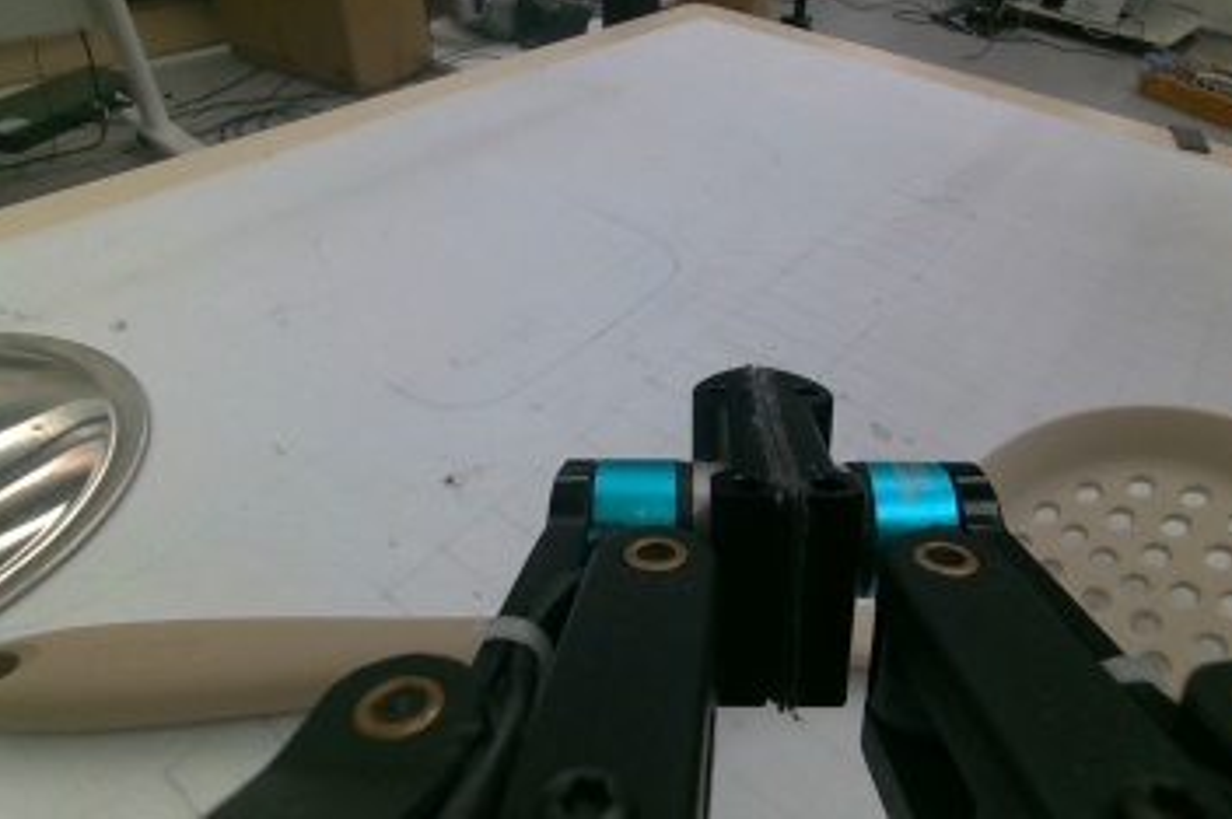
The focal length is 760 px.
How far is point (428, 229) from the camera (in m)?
0.35
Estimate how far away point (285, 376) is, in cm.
26.8
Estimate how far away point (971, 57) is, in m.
2.83
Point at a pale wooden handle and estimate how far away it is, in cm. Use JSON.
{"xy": [166, 670], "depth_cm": 17.1}
